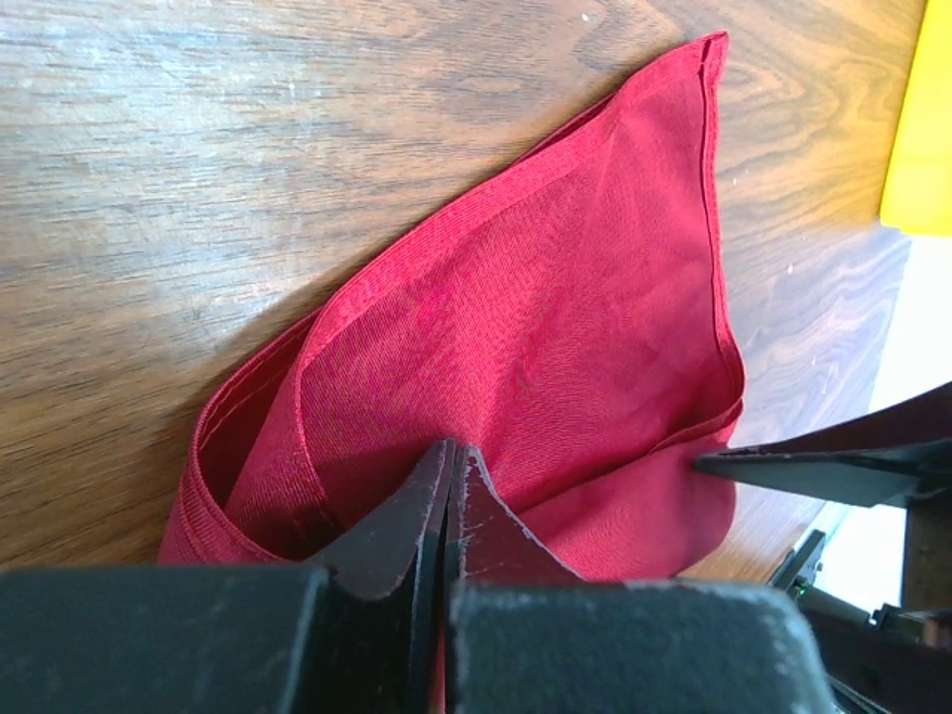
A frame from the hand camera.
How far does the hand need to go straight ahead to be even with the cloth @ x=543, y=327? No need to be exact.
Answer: The forward offset of the cloth @ x=543, y=327 from the gripper's fingertips along the approach axis is 4 centimetres.
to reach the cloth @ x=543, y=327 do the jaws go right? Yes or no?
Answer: Yes
